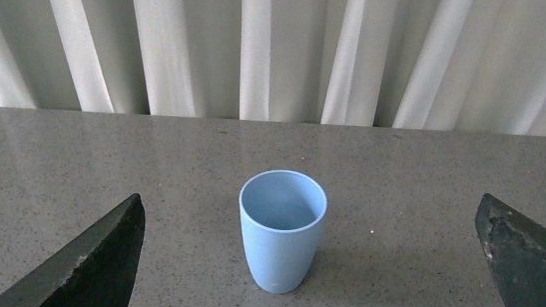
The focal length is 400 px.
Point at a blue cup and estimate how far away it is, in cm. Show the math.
Pixel: (281, 203)
Endpoints: (283, 170), (283, 292)
Apparent size = 292 - 170 = 122 px
Actual size ≈ 11.8 cm
Distance = focal length · actual size / apparent size = 400 · 11.8 / 122 = 38.7 cm
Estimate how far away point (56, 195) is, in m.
0.503
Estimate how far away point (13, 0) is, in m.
0.602
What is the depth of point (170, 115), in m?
0.674
